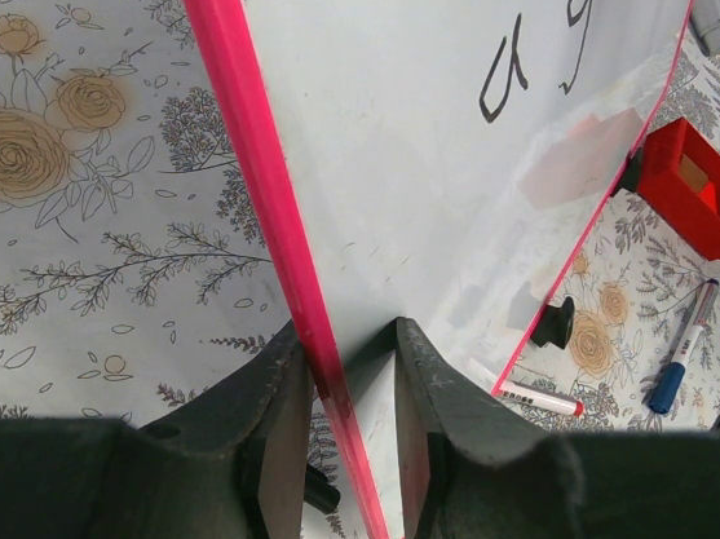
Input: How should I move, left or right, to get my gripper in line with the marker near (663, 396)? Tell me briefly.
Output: Confirmed: right.
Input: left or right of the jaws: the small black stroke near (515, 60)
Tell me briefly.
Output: The answer is right.
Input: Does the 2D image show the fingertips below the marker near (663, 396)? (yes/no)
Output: No.
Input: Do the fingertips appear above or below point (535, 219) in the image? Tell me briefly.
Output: In the image, the fingertips are below point (535, 219).
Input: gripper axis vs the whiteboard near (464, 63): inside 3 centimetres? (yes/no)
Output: No.
